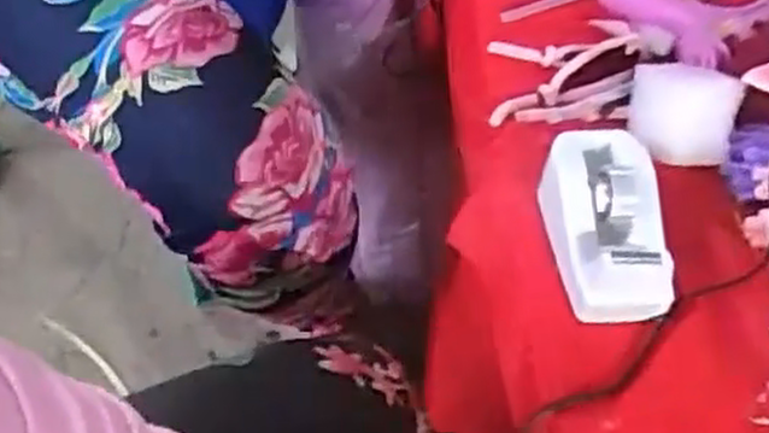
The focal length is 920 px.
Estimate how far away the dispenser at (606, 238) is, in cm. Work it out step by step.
Endpoints: (583, 130), (620, 324)
Actual size ≈ 10.9 cm
Size in pixels = √((620 - 583)² + (324 - 130)²) = 197 px
Distance = focal length · actual size / size in pixels = 920 · 10.9 / 197 = 50.9 cm
